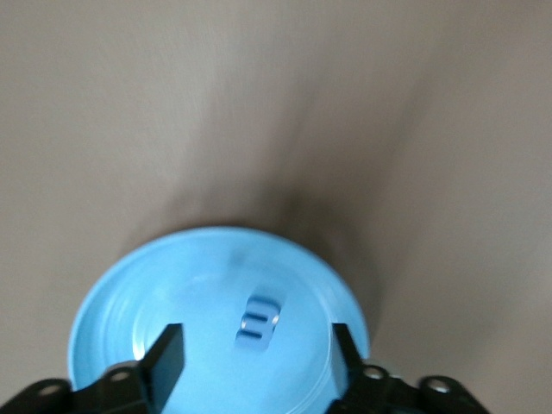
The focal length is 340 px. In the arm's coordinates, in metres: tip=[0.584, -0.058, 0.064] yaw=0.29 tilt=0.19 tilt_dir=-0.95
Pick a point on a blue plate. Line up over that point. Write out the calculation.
Blue plate: at (257, 302)
Going straight down, the gripper lands at: (257, 278)
Offset right in the picture ~ -0.001 m
Offset up in the picture ~ -0.017 m
Picture right, in the arm's axes = (cos(yaw), sin(yaw)) = (cos(0.29), sin(0.29)) = (0.958, 0.286)
Picture up, in the arm's axes = (-sin(yaw), cos(yaw)) = (-0.286, 0.958)
Move = offset right * picture right + offset up * picture up = -0.001 * (0.958, 0.286) + (-0.017) * (-0.286, 0.958) = (0.004, -0.017) m
Goal = tip + move = (0.584, -0.058) + (0.004, -0.017) = (0.588, -0.075) m
Distance to move = sqrt(0.004**2 + (-0.017)**2) = 0.017 m
Already lined up (within 0.02 m)? 0.017 < 0.02, so yes
